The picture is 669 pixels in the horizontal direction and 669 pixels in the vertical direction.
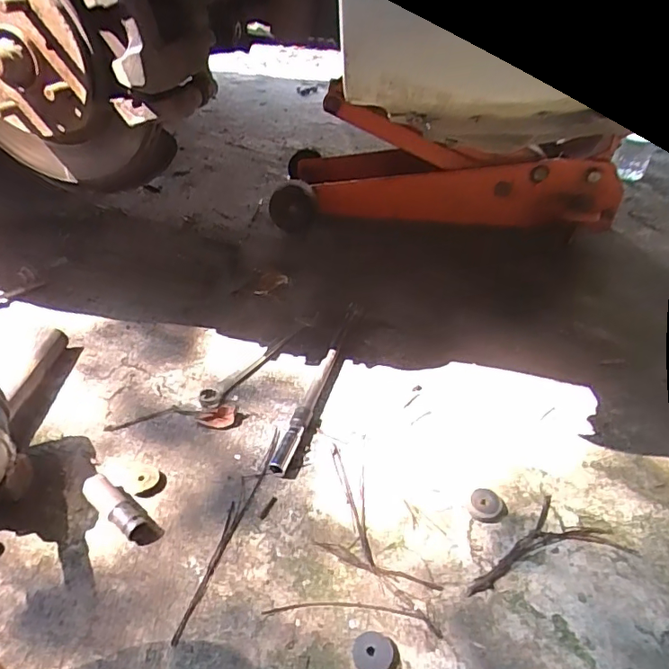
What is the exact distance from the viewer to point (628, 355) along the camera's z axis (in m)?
0.691

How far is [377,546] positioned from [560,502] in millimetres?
199

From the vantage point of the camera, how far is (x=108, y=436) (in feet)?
1.912

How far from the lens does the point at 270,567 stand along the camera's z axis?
1.525ft

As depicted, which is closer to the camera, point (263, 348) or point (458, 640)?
point (458, 640)

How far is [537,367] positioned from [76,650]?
601 mm

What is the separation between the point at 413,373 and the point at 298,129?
116.3 centimetres

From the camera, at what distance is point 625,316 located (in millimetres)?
749

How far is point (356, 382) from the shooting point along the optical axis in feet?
2.191

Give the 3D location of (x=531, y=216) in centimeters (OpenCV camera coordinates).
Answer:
(37.9, -22.7, 97.4)

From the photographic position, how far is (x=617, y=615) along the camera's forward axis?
0.434 meters

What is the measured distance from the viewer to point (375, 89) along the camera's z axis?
0.359m

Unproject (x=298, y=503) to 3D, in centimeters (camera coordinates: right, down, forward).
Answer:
(-3.6, 17.3, 51.9)

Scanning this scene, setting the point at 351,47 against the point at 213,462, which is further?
the point at 213,462

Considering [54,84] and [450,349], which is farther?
[450,349]

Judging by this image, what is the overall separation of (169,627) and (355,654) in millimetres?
156

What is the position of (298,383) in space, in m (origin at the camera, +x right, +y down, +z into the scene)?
(-0.046, 0.064, 0.659)

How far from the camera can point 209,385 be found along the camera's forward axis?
2.134 ft

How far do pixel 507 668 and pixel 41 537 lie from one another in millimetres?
429

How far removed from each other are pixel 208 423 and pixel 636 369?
55.7 cm

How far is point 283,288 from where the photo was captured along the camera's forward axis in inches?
32.30

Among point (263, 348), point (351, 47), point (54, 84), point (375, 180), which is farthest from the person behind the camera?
point (375, 180)

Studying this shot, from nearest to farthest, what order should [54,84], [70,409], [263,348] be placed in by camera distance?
[54,84] → [70,409] → [263,348]
